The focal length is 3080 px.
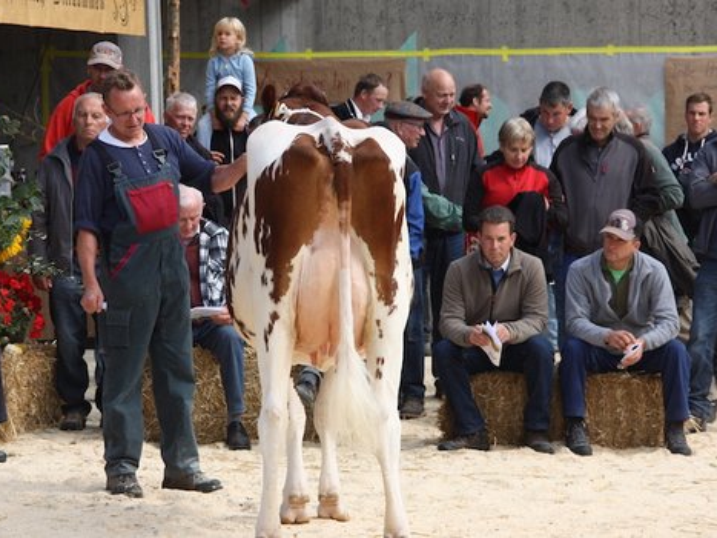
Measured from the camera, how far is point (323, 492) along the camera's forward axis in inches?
572

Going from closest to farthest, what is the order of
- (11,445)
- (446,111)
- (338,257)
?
(338,257) < (11,445) < (446,111)

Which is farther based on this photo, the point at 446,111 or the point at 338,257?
the point at 446,111

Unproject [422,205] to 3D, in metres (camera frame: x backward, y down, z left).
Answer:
(-20.28, -0.42, -0.42)

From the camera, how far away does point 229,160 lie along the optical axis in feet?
70.7

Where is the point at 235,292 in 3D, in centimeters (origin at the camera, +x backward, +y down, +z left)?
(-1433, 11, 57)

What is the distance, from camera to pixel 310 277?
13351 millimetres

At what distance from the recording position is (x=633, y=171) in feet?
66.2

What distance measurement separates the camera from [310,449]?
18192mm

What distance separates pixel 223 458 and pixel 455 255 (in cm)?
390

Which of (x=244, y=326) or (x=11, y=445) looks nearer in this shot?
(x=244, y=326)

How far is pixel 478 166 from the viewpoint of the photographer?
20.7 m

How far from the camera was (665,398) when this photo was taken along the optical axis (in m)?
18.2

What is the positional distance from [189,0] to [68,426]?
43.5ft

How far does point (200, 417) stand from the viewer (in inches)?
725

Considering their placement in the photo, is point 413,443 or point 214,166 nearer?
point 214,166

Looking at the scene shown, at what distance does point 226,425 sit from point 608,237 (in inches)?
100

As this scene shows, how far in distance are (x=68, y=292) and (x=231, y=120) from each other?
2.36 m

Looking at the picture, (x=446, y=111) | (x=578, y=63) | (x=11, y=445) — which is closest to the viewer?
(x=11, y=445)

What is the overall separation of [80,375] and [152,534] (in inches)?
219

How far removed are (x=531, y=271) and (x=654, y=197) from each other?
6.47ft

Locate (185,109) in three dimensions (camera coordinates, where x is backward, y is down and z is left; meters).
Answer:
(-20.89, -1.08, 1.18)

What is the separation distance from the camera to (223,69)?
80.9 feet
